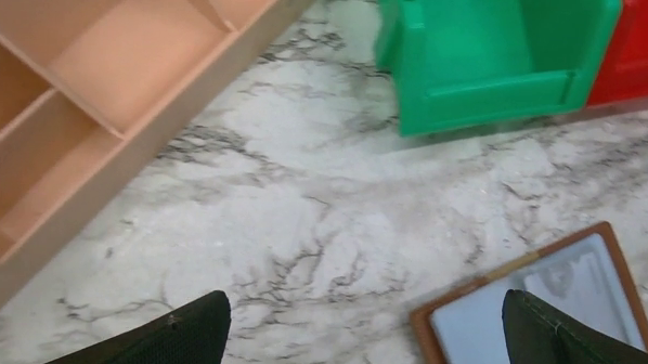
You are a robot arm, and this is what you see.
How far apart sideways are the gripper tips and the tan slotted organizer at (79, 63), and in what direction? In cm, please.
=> 15.3 centimeters to the left.
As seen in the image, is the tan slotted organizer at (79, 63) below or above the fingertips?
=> Above.
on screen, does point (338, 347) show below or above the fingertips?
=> Below.
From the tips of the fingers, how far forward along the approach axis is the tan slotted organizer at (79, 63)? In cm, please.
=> 14.7 centimeters.
